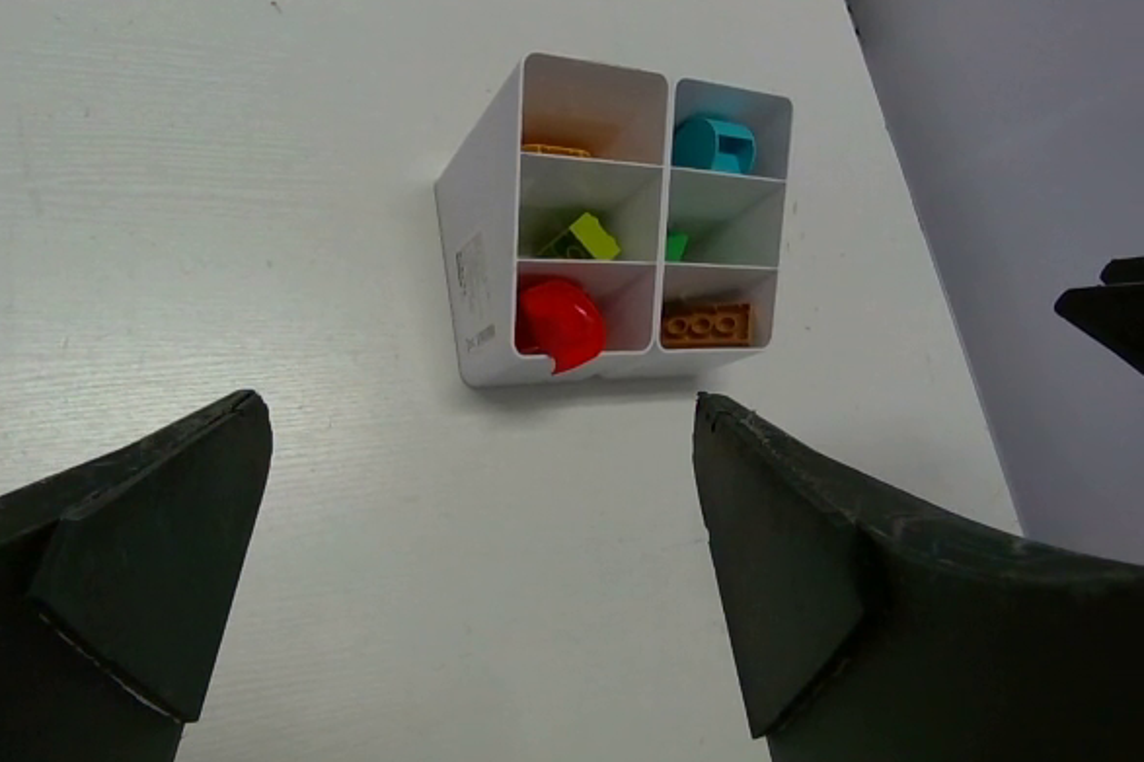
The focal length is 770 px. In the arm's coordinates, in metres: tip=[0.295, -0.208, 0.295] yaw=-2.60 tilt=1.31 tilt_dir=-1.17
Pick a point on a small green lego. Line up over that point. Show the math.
Small green lego: pixel (583, 240)
Going straight down, the gripper lands at: (236, 550)
Error right in the image ≈ 0.161 m
Error up in the image ≈ 0.179 m
Image right, in the arm's axes = (cos(yaw), sin(yaw)) = (cos(-2.60), sin(-2.60)) = (-0.857, -0.516)
Image up, in the arm's axes = (-sin(yaw), cos(yaw)) = (0.516, -0.857)
Move = error right * image right + error up * image up = 0.161 * (-0.857, -0.516) + 0.179 * (0.516, -0.857) = (-0.046, -0.236) m
Target = tip + move = (0.295, -0.208) + (-0.046, -0.236) = (0.249, -0.444) m
Length of the move = sqrt((-0.046)^2 + (-0.236)^2) = 0.240 m
Already lined up (within 0.02 m)? 0.240 >= 0.02, so no
